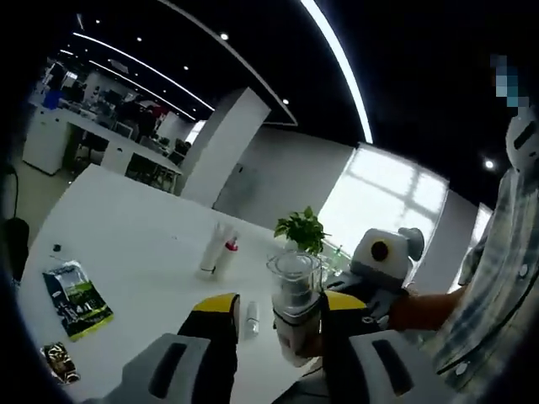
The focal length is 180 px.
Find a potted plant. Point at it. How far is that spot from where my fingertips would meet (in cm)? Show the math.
Where the fingertips would meet: at (274, 281), depth ≈ 12.4 cm
Potted plant: at (301, 227), depth ≈ 121.6 cm
Ahead = object depth - fingertip depth = 121.6 - 12.4 = 109.2 cm
Right of the fingertips ≈ 17.0 cm
Down from the fingertips ≈ 5.0 cm
Total distance = √(ahead² + right² + down²) = √(109.2² + 17.0² + 5.0²) = 110.6 cm
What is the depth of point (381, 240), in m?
0.174
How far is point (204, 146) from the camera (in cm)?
250.4
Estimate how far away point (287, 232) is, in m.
1.266
